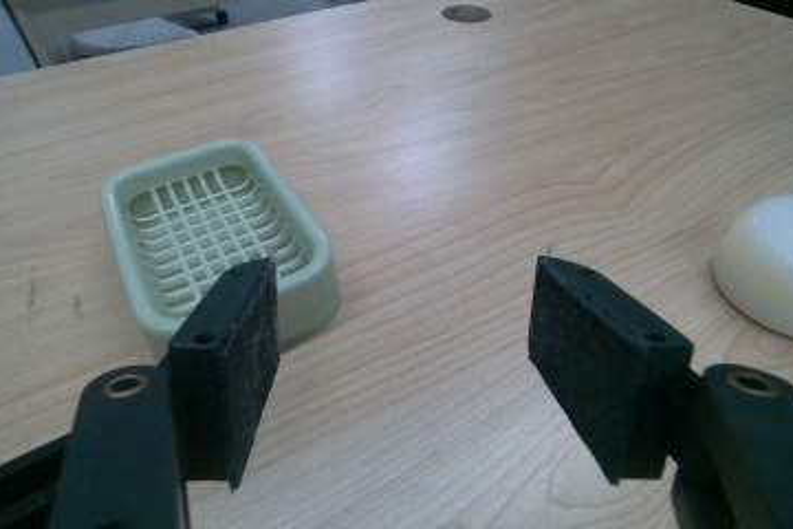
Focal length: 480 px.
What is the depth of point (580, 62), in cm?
39.3
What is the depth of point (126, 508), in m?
0.047
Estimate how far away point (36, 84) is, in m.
0.397
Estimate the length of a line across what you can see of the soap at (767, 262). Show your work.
True size ~ 5.8 cm
Endpoints: (767, 199), (767, 327)
Apparent size = 327 - 199 = 128 px
